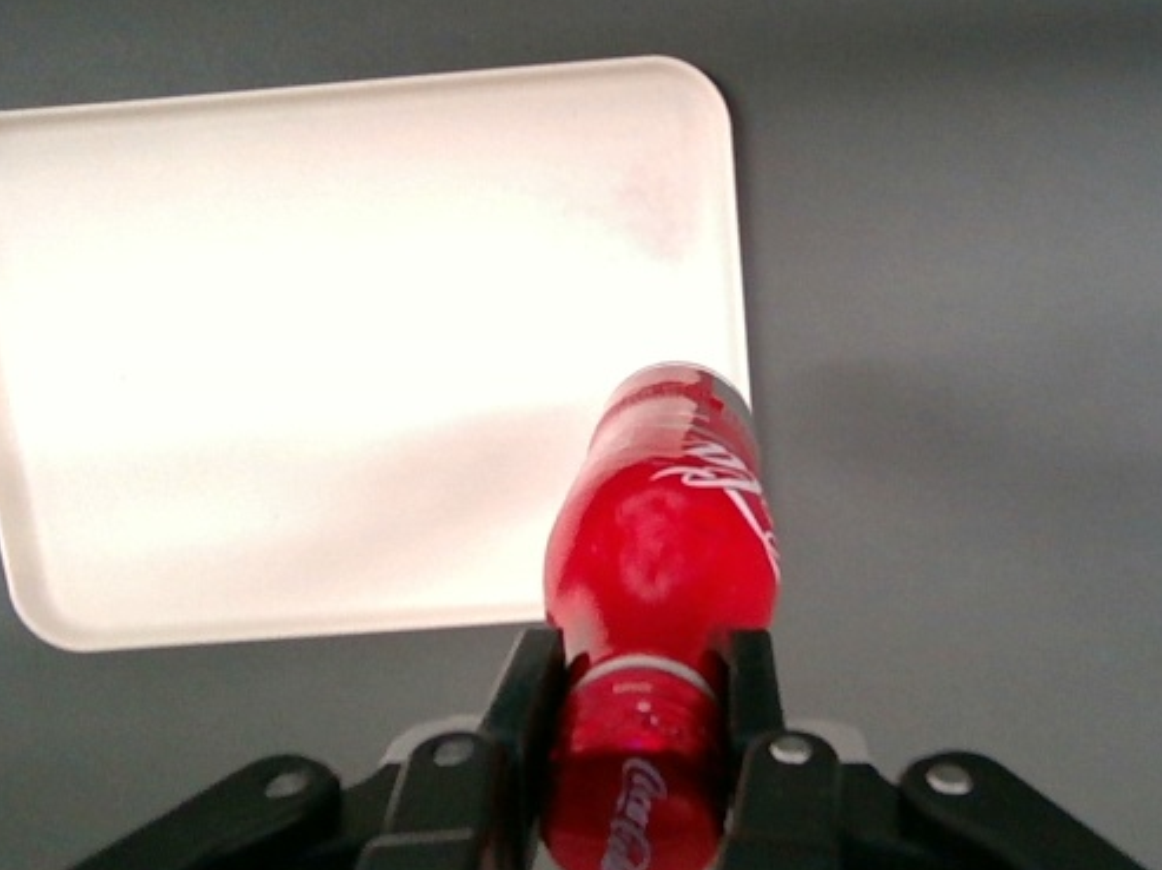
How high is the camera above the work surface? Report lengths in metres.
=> approx. 0.44 m
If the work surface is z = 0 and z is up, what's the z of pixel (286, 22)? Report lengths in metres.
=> approx. 0.00 m
